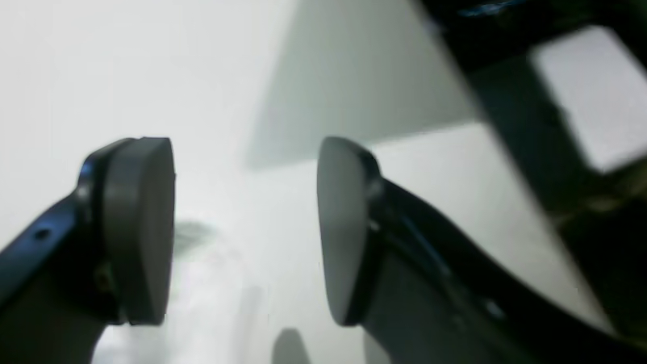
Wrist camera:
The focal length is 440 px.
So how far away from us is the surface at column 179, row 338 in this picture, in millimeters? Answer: 245
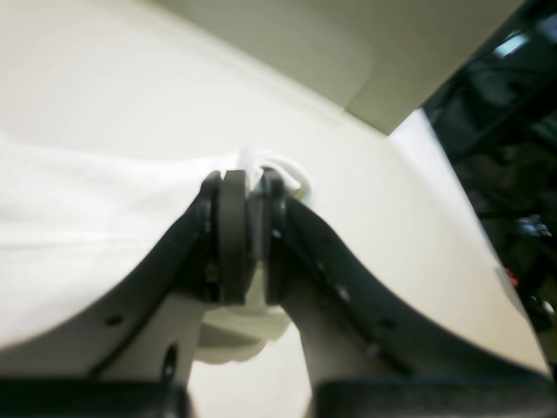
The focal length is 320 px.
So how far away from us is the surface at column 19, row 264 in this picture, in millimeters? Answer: 175
